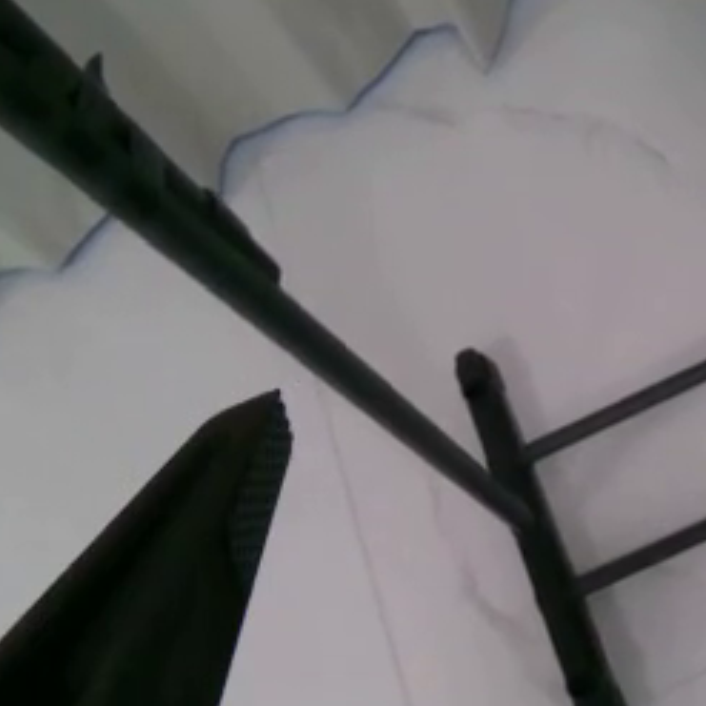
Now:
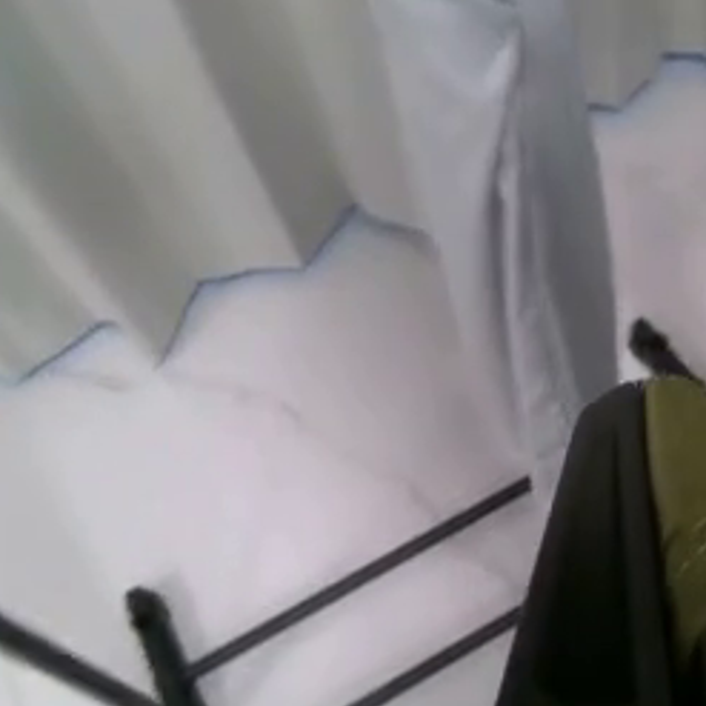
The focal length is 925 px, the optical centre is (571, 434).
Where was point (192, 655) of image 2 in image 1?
[529, 436]
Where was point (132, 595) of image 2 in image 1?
[464, 358]
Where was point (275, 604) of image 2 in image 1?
[629, 382]
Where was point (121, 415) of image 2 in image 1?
[449, 154]
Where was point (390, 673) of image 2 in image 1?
out of view
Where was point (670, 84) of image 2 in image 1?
out of view
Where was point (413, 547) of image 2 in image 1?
out of view
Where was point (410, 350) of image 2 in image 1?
out of view
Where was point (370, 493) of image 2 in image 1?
out of view
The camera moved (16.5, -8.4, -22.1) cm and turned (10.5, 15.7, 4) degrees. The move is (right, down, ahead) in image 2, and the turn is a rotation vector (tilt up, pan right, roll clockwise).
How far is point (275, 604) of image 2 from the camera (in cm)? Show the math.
Match in image 1: (629, 382)
Lens distortion: small
Without the rotation = (629, 382) rotated by (-10.5, -15.7, -4) degrees = (374, 559)
Disparity in x = 374 - 275 = 99 px
Pixels from centre = 374 - 571 = -197 px
Depth = (focal length · move right - pixels from centre · move ahead) / disparity = (925 · 16.5 - (-197) · (-22.1)) / 99 = (15262.5 - 4353.7) / 99 = 10908.8 / 99 = 110.2 cm
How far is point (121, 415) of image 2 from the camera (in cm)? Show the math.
Match in image 1: (449, 154)
Lens distortion: small
Without the rotation = (449, 154) rotated by (-10.5, -15.7, -4) degrees = (169, 336)
Disparity in y = 336 - 415 = -79 px
Pixels from centre = 336 - 434 = -98 px
Depth = (focal length · move down - pixels from centre · move ahead) / disparity = (925 · (-8.4) - (-98) · (-22.1)) / (-79) = (-7770 - 2165.8) / (-79) = -9935.8 / (-79) = 125.8 cm
